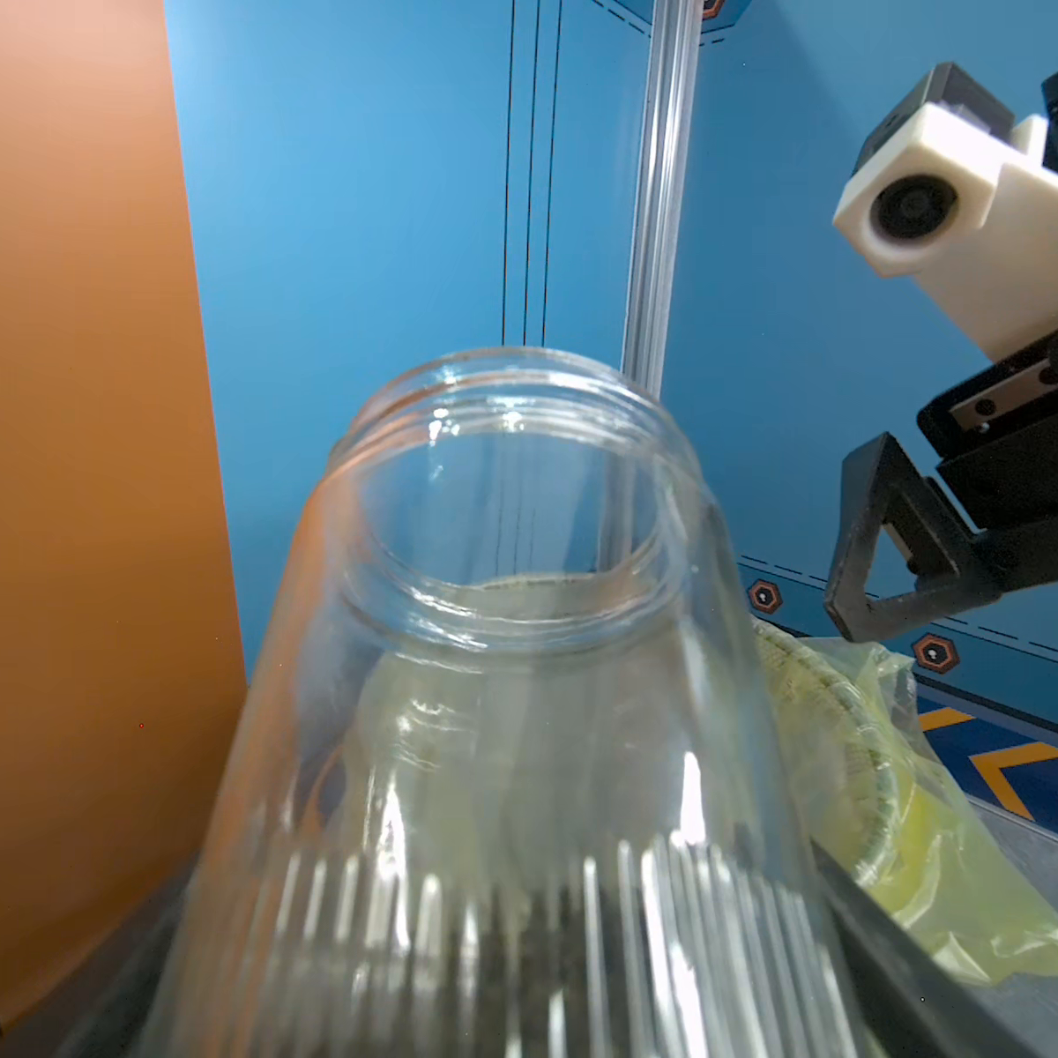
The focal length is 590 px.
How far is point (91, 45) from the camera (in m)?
0.334
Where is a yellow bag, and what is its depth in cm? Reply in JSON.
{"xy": [888, 813], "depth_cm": 24.1}
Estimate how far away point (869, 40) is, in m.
0.610
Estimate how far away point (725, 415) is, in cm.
79.9
